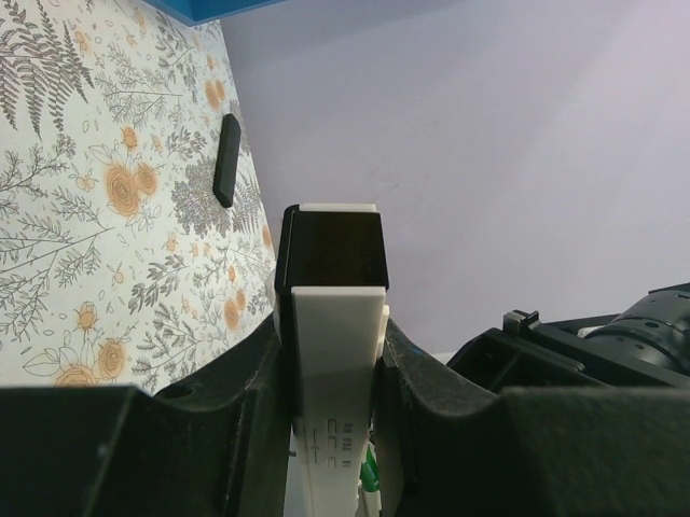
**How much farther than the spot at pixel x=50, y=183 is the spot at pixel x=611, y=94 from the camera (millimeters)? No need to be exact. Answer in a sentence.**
The spot at pixel x=611, y=94 is farther by 379 mm.

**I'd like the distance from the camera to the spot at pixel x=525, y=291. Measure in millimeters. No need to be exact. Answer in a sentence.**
It's 764 mm away.

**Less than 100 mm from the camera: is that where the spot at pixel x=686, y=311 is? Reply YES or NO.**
NO.

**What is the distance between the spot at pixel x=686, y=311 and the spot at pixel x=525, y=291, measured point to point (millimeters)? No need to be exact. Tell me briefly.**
Estimated: 557 mm.

